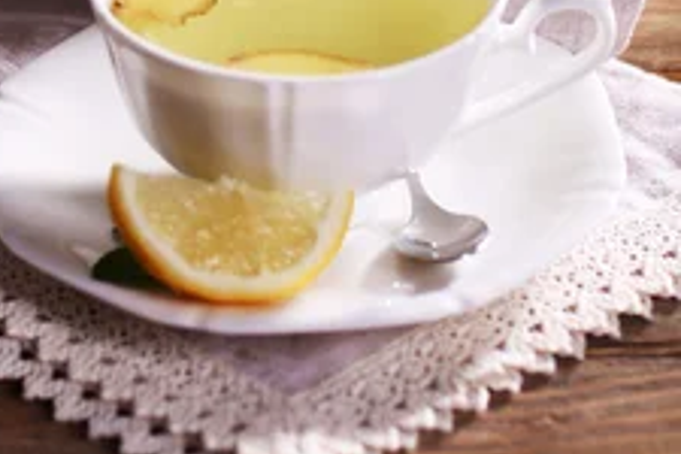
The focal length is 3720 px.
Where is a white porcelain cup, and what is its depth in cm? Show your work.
Location: (328, 104)
Endpoints: (110, 43), (600, 62)
Size in the image = √((600 − 110)² + (62 − 43)²) = 490 px
Physical size ≈ 11.7 cm
Distance = focal length × physical size / size in the image = 3720 × 11.7 / 490 = 88.8 cm
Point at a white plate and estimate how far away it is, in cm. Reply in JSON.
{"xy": [364, 276], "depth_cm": 89.8}
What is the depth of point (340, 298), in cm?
89.0
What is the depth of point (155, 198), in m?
0.897
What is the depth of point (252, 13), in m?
0.919
